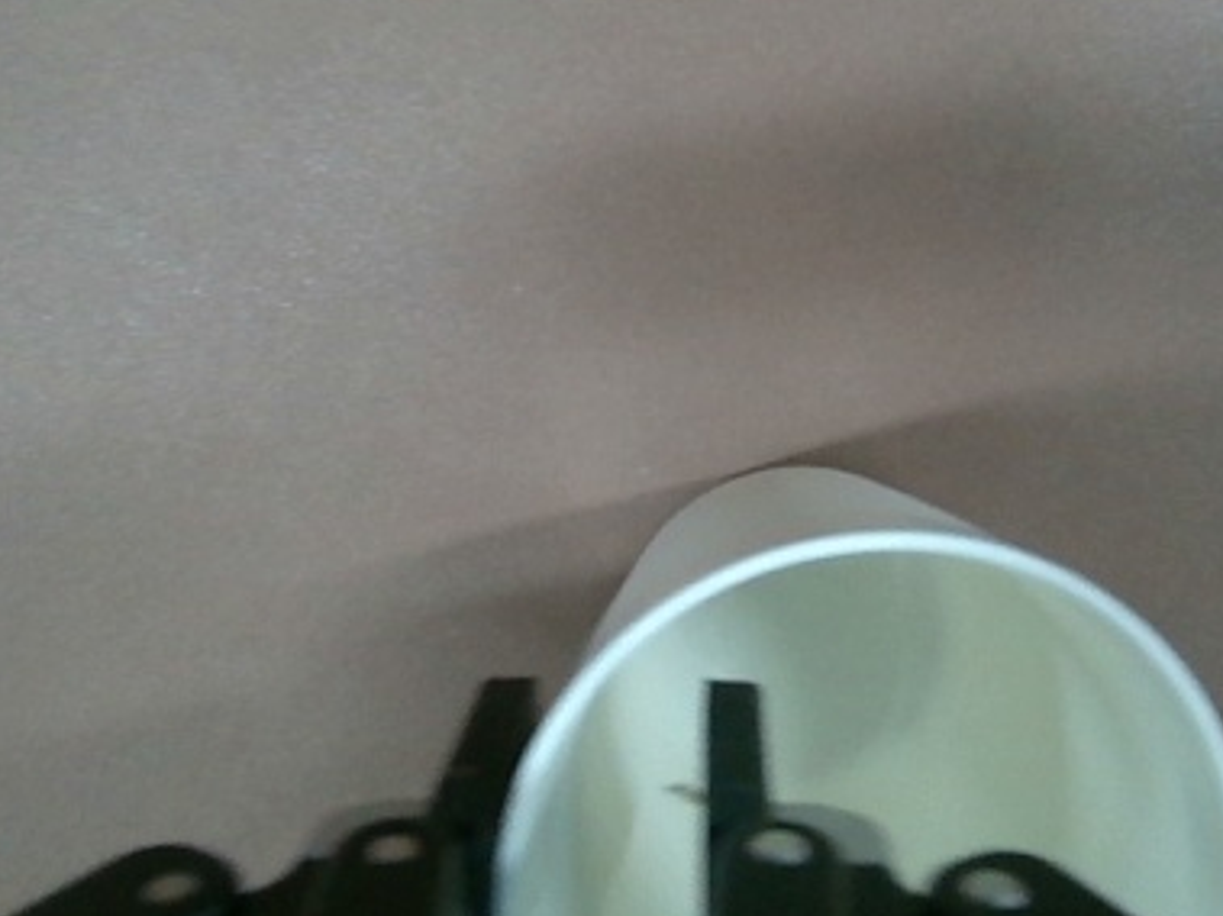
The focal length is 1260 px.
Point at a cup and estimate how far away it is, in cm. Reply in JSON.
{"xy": [966, 698], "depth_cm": 19.6}
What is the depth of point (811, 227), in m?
0.201
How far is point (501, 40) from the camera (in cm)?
19.8
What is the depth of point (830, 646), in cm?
20.6
